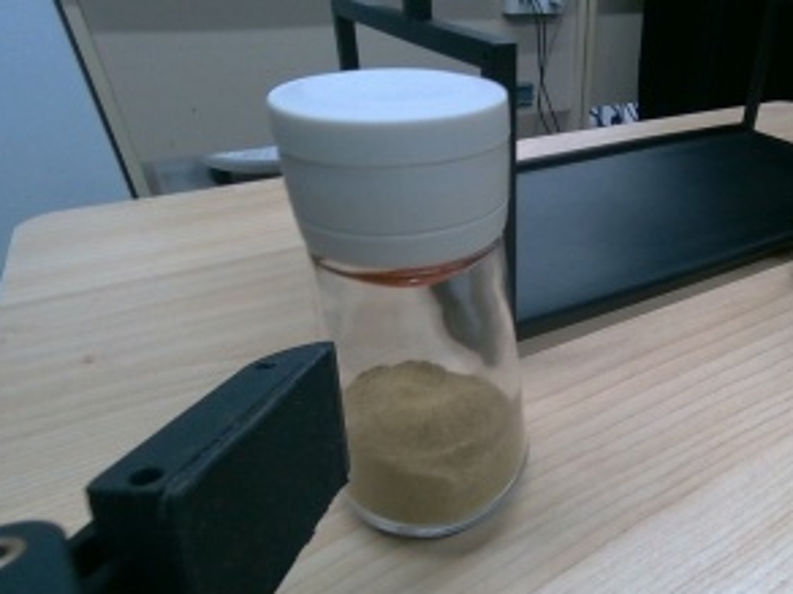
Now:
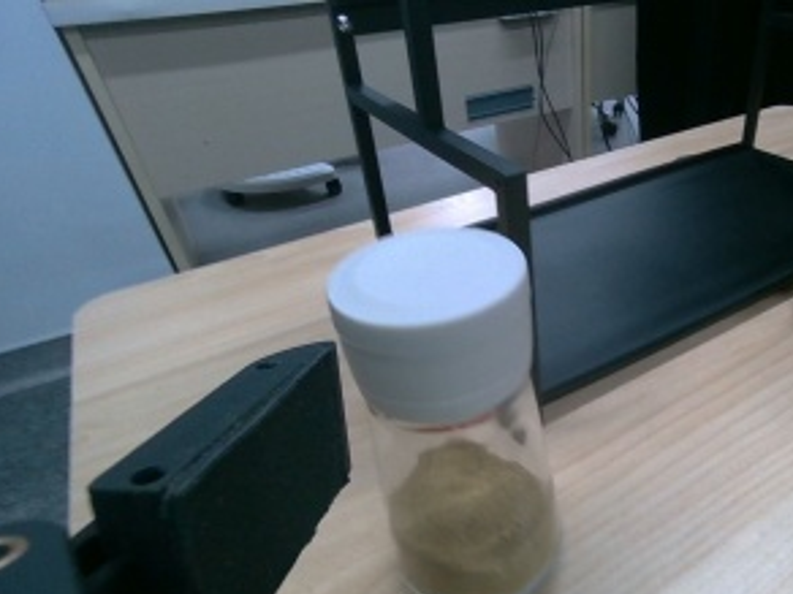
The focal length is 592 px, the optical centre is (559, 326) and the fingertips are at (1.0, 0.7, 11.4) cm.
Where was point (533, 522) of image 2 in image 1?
[496, 435]
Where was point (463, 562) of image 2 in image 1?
[411, 466]
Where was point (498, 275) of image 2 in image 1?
[474, 96]
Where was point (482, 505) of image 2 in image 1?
[439, 413]
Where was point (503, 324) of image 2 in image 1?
[474, 144]
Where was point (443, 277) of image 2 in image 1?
[409, 96]
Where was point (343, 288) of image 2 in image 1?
[289, 99]
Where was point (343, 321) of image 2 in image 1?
[282, 121]
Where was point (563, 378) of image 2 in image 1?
[542, 311]
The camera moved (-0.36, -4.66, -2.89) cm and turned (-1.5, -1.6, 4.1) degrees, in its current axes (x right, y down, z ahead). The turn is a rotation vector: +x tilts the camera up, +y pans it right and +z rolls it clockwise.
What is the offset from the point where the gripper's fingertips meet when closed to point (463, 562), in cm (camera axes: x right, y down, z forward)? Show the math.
Match in image 1: (411, 466)
Lens distortion: small
Without the rotation = (411, 466) rotated by (1.5, 1.6, -4.1) degrees = (439, 458)
Parallax in y = 458 - 562 = -104 px
Pixels from centre = 458 - 326 = 132 px
Depth = (focal length * move down - pixels from centre * move ahead) / parallax = (592 * (-4.66) - 132 * (-2.89)) / (-104) = (-2758.72 - (-381.48)) / (-104) = -2377.24 / (-104) = 22.9 cm
Right of the camera = (x - centre x) * depth / focal length = (463 - 559) * 22.9 / 592 = -3.7 cm
Down from the camera = (y - centre y) * depth / focal length = (562 - 326) * 22.9 / 592 = 9.1 cm
From the fingertips = (right, down, depth) - fingertips = (-3.7, 9.1, 22.9) - (1.0, 0.7, 11.4) = (-4.7, 8.4, 11.5) cm
If I closed now, would that point be between the fingertips? no
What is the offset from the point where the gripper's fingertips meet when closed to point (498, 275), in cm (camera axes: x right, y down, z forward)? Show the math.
Match in image 1: (474, 96)
Lens distortion: small
Without the rotation = (474, 96) rotated by (1.5, 1.6, -4.1) degrees = (473, 85)
Parallax in y = 85 - 275 = -190 px
Pixels from centre = 85 - 326 = -241 px
Depth = (focal length * move down - pixels from centre * move ahead) / parallax = (592 * (-4.66) - (-241) * (-2.89)) / (-190) = (-2758.72 - 696.49) / (-190) = -3455.21 / (-190) = 18.2 cm
Right of the camera = (x - centre x) * depth / focal length = (498 - 559) * 18.2 / 592 = -1.9 cm
Down from the camera = (y - centre y) * depth / focal length = (275 - 326) * 18.2 / 592 = -1.6 cm
From the fingertips = (right, down, depth) - fingertips = (-1.9, -1.6, 18.2) - (1.0, 0.7, 11.4) = (-2.9, -2.3, 6.8) cm
If I closed now, would that point be between the fingertips? no
